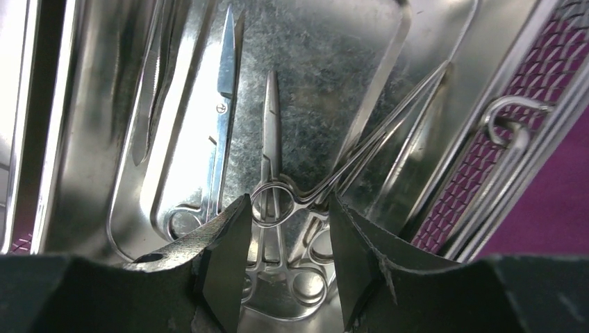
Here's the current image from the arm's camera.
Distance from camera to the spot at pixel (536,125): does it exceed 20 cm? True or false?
false

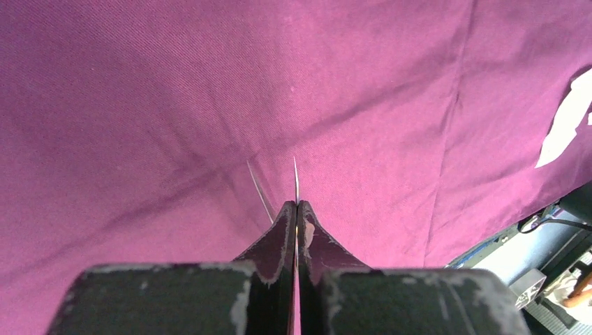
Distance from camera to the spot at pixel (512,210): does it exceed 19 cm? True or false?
true

